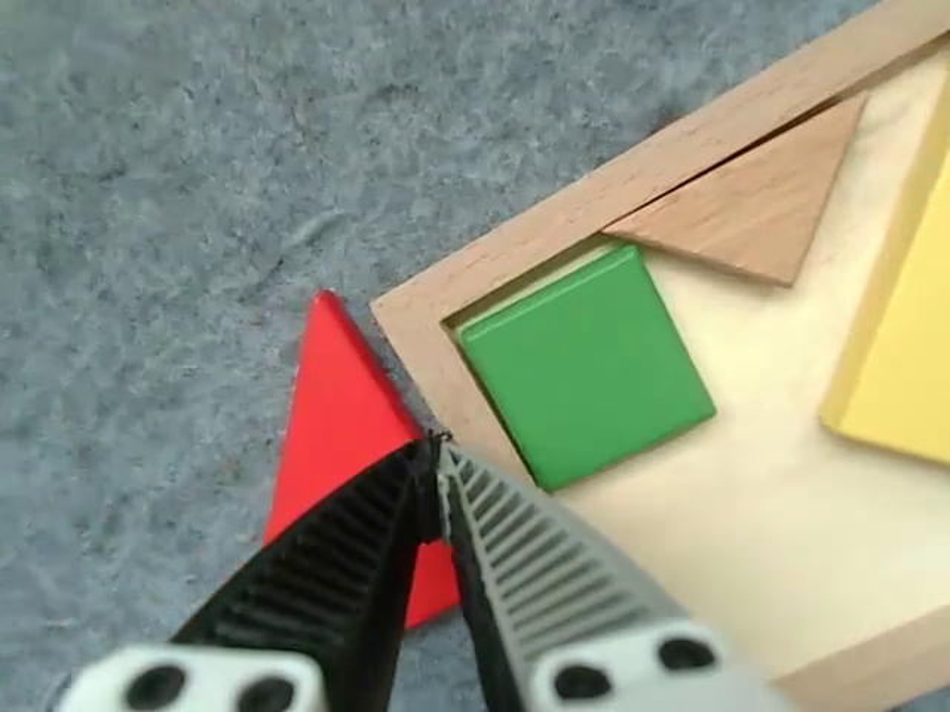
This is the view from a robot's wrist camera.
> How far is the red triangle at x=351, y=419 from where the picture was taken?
Estimated at 0.131 metres.
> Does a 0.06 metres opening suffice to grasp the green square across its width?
yes
